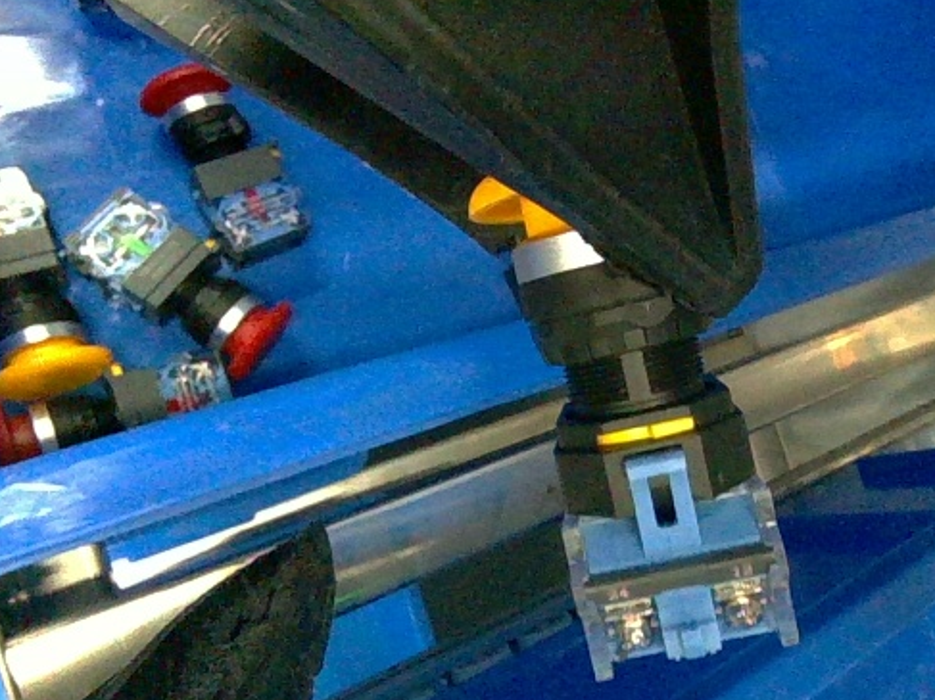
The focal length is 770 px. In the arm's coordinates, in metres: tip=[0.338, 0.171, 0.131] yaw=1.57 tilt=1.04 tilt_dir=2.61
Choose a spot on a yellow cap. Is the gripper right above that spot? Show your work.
Yellow cap: pixel (47, 369)
Spot straight below the gripper: (615, 556)
Gap right in the picture ≈ -0.049 m
Gap up in the picture ≈ 0.069 m
Picture right, in the arm's axes = (cos(yaw), sin(yaw)) = (cos(1.57), sin(1.57)) = (0.001, 1.000)
Picture up, in the arm's axes = (-sin(yaw), cos(yaw)) = (-1.000, 0.001)
Move = gap right * picture right + gap up * picture up = -0.049 * (0.001, 1.000) + 0.069 * (-1.000, 0.001) = (-0.069, -0.049) m
New position = tip + move = (0.338, 0.171) + (-0.069, -0.049) = (0.269, 0.122) m
Length of the move = sqrt((-0.069)^2 + (-0.049)^2) = 0.085 m
Lined up (within 0.02 m)? 0.085 >= 0.02, so no
